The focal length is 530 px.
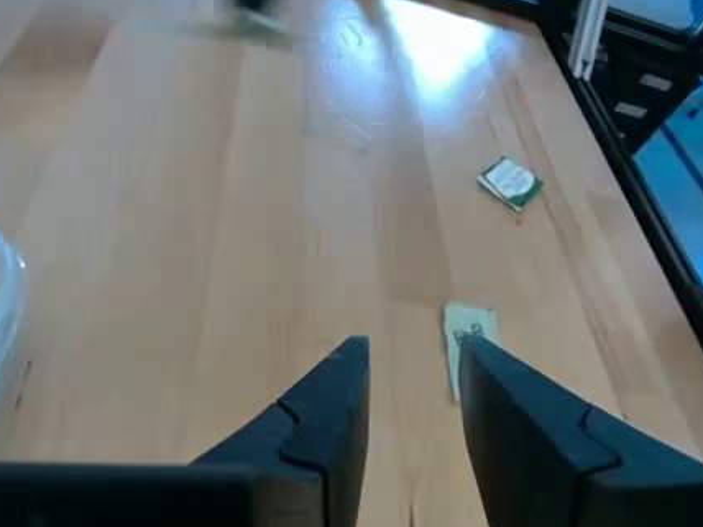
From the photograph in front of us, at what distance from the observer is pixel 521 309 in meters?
0.323

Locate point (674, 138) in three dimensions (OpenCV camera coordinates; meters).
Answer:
(1.343, -0.519, 2.203)

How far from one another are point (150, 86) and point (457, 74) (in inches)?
10.80

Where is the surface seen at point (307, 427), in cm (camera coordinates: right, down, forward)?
(-0.5, 2.1, 6.7)

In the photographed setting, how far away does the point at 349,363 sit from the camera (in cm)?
9.0

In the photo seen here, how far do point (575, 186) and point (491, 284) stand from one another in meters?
0.159

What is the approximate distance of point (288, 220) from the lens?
0.310 m

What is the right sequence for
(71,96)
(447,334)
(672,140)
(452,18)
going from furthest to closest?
(672,140), (452,18), (71,96), (447,334)

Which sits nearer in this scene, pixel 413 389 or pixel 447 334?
pixel 413 389

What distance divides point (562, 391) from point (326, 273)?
8.67 inches

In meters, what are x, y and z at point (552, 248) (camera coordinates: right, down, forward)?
(0.140, -0.010, 0.371)

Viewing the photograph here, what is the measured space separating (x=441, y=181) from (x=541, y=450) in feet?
1.065

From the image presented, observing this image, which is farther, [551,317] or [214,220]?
[551,317]

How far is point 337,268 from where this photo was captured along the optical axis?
29.9 cm

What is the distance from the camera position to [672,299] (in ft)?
1.239

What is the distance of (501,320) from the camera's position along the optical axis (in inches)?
12.30

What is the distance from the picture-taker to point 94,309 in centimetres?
24.0

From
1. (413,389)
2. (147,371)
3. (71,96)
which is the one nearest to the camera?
(147,371)

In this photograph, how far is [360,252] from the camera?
312 millimetres

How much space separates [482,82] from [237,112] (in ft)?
0.817

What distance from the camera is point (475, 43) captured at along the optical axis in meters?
0.544

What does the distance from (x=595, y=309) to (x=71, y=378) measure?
0.994 feet

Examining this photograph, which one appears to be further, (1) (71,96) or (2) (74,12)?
(2) (74,12)
